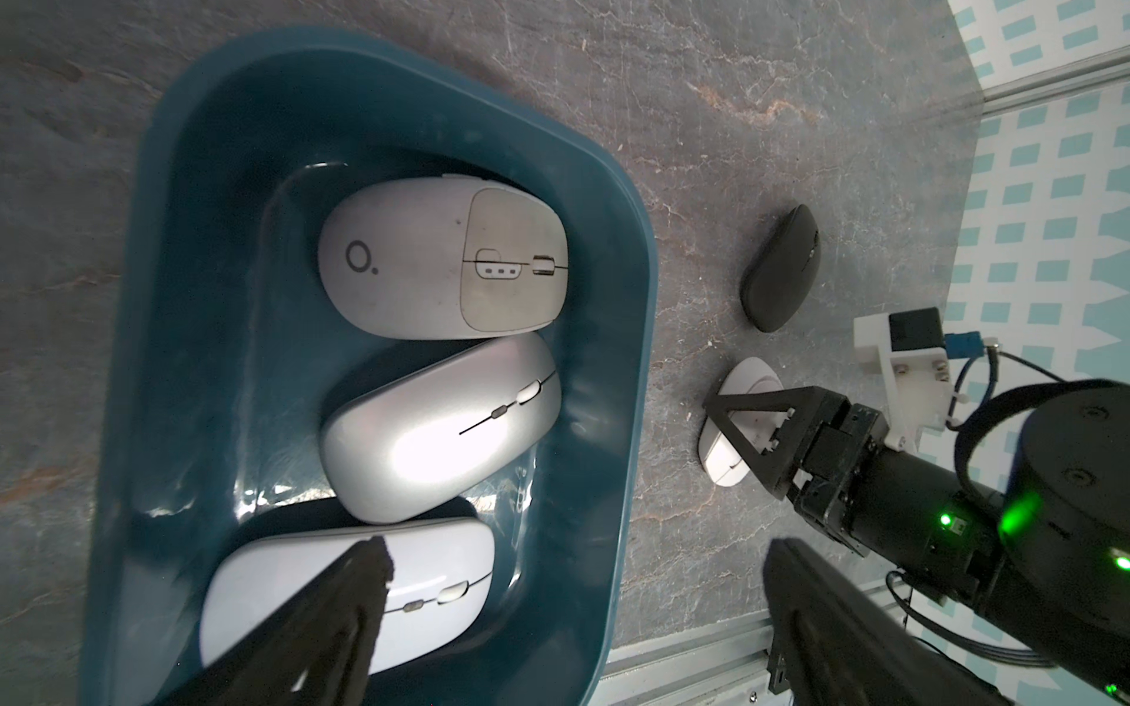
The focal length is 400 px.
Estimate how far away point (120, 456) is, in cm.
9.1
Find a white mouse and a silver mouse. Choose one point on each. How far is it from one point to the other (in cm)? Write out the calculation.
White mouse: at (441, 253), depth ≈ 15.0 cm
Silver mouse: at (418, 439), depth ≈ 16.3 cm
Gap in the image plane ≈ 7.1 cm
Depth gap = 16.3 - 15.0 = 1.3 cm
Straight-line distance = sqrt(gap in the image plane^2 + depth gap^2) = sqrt(7.1^2 + 1.3^2) = 7.2 cm
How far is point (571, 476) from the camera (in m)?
0.207
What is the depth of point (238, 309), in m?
0.146
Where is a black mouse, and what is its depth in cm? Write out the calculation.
Location: (778, 277)
Opposite edges: (750, 320), (816, 226)
Size in the image = sqrt((816 - 750)^2 + (320 - 226)^2) = 115 px
Physical size ≈ 9.7 cm
Distance from the camera = focal length * physical size / size in the image = 400 * 9.7 / 115 = 33.7 cm
